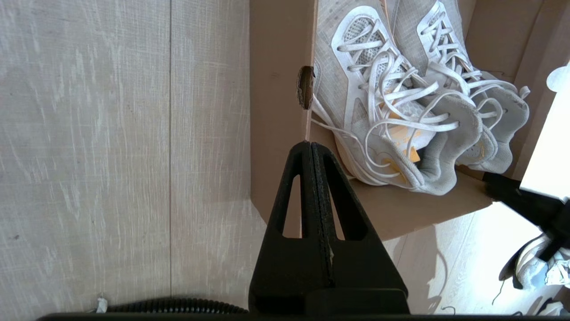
Using depth, how far is pixel (167, 266) from pixel (362, 152)?
Answer:
0.25 metres.
How far does pixel (78, 294) sit from pixel (205, 272)?
Answer:
0.13 metres.
Figure out the depth difference between pixel (257, 72) and the closer pixel (303, 73)
Answer:
0.08 metres.
